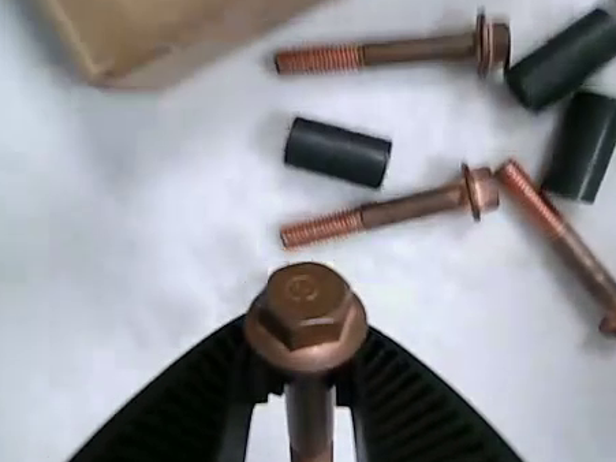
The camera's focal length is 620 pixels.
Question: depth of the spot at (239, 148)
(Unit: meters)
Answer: Approx. 0.219 meters

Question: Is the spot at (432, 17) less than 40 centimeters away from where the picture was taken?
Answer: Yep

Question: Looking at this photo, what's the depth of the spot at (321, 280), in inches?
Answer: Approx. 4.7 inches

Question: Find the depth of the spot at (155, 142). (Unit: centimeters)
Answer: Approx. 22.1 centimeters

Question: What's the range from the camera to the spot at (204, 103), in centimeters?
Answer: Approx. 21.7 centimeters

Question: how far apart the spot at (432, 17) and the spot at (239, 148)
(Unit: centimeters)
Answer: Approx. 7.9 centimeters

